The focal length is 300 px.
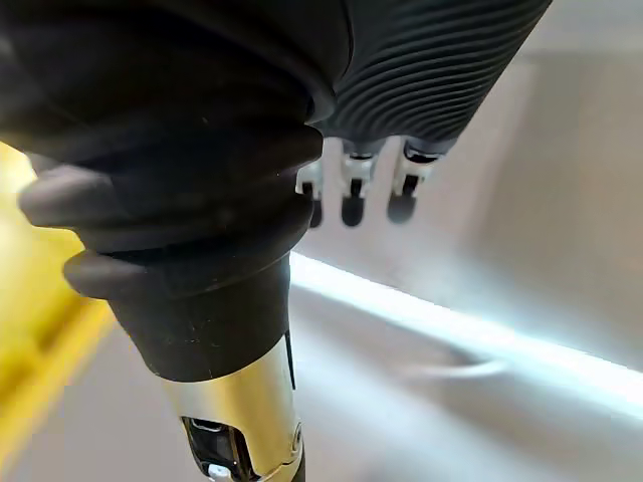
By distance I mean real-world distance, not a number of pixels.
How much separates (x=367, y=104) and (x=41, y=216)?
0.081 metres

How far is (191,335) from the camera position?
7.8 centimetres

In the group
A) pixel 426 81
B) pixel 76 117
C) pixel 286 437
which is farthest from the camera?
pixel 286 437

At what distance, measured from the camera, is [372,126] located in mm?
94

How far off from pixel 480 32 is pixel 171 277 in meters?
0.084

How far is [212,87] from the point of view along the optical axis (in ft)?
0.170

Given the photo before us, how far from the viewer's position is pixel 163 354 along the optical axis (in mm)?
81

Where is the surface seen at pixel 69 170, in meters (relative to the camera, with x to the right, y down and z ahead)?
(-0.044, -0.015, 0.054)

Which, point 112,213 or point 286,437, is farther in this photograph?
point 286,437

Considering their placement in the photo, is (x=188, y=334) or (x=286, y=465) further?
(x=286, y=465)

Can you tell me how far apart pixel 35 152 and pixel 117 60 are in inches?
0.97

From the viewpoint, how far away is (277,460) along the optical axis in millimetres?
113

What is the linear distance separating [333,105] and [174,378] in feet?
0.278

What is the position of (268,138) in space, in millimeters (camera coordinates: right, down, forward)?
(-9, -23, 61)

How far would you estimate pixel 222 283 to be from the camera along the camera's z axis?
0.233ft

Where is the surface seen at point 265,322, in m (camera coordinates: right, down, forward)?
(-0.014, 0.020, 0.086)

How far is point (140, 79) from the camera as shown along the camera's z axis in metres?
0.046

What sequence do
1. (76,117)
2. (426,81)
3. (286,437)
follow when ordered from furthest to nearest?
1. (286,437)
2. (426,81)
3. (76,117)

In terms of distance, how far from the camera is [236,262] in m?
0.069

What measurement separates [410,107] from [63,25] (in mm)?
77

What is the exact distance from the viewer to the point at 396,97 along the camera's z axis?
0.081 meters

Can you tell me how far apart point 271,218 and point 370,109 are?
0.044 metres
